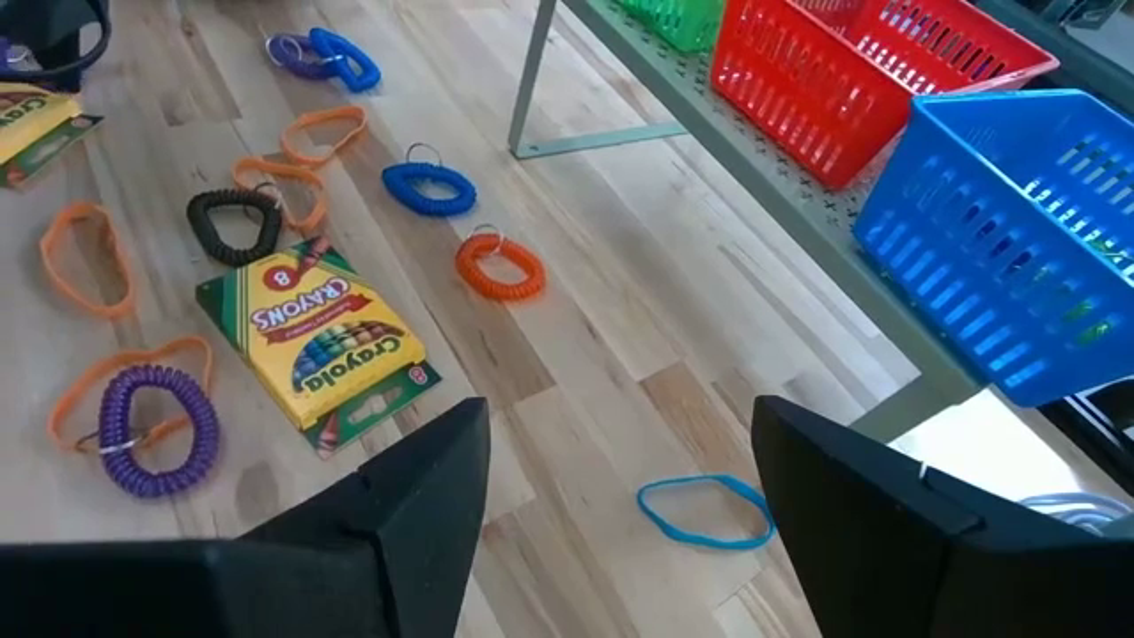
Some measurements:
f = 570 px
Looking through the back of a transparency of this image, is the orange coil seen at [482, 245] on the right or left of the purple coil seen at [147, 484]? left
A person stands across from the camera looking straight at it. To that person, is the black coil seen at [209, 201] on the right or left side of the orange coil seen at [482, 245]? right
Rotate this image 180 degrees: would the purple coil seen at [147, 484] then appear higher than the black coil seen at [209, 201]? yes
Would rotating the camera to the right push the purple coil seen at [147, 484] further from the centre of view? yes
